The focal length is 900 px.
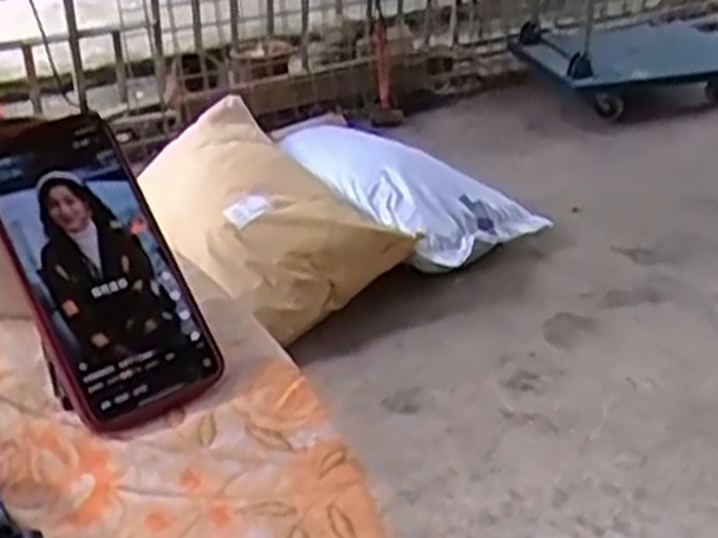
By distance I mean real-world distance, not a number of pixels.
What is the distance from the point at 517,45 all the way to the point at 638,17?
244 mm

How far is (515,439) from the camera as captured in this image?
1.468 m

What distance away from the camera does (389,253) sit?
1578mm

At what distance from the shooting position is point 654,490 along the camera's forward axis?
141.2 centimetres

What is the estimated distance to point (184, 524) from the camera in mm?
384

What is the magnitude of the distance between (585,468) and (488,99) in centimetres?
87.1

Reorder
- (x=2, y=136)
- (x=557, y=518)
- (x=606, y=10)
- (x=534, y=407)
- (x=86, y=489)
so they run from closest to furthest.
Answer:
(x=86, y=489), (x=2, y=136), (x=557, y=518), (x=534, y=407), (x=606, y=10)

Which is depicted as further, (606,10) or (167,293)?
(606,10)

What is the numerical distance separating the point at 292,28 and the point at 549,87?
0.560 m

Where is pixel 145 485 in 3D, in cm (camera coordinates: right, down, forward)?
(-9.6, 9.7, 40.4)

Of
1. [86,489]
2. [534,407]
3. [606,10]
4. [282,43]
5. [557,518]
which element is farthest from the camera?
[282,43]

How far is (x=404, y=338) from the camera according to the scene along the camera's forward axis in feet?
5.267

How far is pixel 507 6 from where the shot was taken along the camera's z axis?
185.1cm

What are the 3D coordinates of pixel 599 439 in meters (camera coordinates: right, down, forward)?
(0.392, 0.278, 1.470)

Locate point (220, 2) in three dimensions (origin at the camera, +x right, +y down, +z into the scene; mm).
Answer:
(-289, -554, 1900)

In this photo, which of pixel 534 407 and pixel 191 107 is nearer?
pixel 534 407

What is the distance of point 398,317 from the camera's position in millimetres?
1656

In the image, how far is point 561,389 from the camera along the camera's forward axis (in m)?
1.548

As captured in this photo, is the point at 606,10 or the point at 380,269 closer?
the point at 380,269

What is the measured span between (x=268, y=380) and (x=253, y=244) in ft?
3.505

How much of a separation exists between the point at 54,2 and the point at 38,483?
1.708 metres

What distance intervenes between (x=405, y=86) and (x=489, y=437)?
0.905 meters

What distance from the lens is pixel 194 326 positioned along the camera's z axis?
45.8cm
